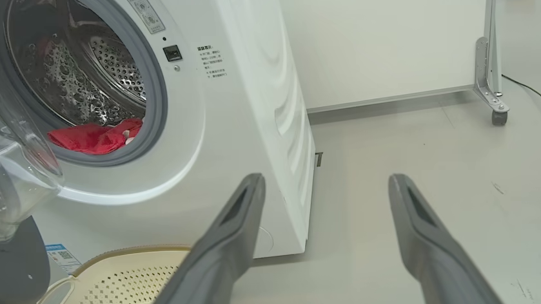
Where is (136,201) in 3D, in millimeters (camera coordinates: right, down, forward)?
(-234, 87, 592)

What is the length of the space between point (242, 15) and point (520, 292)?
611 mm

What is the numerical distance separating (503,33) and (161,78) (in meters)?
1.62

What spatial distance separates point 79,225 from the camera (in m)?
0.65

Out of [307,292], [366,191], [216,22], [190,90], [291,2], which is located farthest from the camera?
[291,2]

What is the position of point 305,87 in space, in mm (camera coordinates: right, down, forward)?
(117, -209, 1027)

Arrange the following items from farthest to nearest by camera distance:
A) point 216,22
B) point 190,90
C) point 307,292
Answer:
1. point 307,292
2. point 190,90
3. point 216,22

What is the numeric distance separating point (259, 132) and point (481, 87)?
819mm

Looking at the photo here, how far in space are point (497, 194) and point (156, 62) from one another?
0.71 meters

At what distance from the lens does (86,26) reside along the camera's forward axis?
2.341 feet

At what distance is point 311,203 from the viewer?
75.6cm

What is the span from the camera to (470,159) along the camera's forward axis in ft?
2.45

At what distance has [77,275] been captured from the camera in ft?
1.94

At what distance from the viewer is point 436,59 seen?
90.1cm

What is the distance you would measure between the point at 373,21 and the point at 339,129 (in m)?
0.35

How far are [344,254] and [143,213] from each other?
1.266 feet

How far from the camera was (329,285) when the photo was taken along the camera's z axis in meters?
0.57

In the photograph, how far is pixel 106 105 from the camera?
0.72 meters

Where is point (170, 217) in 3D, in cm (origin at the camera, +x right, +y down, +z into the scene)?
(-17.9, 11.9, 60.2)

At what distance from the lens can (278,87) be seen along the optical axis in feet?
2.01

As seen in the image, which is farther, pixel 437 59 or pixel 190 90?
pixel 437 59

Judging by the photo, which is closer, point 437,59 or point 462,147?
point 462,147

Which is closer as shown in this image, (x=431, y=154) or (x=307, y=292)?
(x=307, y=292)
